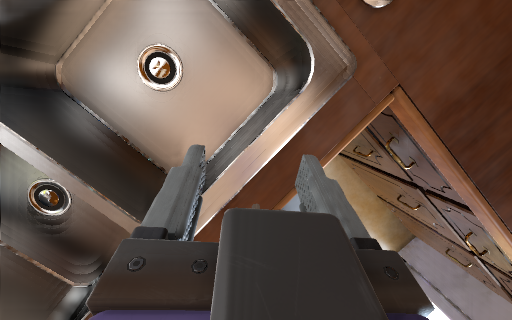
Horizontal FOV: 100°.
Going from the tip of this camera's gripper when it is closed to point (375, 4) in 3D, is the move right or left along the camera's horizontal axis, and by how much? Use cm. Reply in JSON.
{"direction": "right", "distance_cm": 16.3}

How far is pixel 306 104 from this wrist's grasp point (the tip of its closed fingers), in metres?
0.192

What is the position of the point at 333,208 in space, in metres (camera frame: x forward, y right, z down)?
(0.108, 0.039, 0.024)

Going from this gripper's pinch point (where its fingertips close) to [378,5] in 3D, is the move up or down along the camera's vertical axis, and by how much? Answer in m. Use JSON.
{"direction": "up", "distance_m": 0.212}

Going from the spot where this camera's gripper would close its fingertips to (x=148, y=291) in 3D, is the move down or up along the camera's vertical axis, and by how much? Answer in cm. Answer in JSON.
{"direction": "down", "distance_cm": 3.0}

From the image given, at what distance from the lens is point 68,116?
1.275 feet

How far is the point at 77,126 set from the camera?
1.269 feet

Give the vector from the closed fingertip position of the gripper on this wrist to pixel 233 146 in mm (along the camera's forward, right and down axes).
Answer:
(244, -40, -30)

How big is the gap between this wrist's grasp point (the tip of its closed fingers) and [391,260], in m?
0.102

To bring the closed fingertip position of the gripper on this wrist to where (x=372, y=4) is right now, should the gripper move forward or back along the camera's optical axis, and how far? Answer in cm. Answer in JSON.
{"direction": "forward", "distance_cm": 12.8}

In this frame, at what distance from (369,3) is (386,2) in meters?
0.024

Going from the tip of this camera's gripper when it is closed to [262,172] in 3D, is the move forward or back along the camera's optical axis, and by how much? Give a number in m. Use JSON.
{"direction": "forward", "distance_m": 0.174}

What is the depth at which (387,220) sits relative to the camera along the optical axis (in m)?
1.459

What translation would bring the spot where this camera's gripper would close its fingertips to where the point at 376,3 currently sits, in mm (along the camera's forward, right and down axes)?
(128, 164, -214)

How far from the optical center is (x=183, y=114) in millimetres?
464

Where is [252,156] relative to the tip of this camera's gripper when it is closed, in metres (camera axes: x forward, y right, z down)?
(0.164, -0.003, -0.010)

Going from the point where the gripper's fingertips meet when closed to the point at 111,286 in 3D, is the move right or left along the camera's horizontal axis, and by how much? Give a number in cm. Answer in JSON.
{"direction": "left", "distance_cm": 3.5}

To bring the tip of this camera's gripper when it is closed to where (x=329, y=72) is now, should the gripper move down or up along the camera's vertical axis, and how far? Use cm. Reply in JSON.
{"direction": "up", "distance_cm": 12.9}
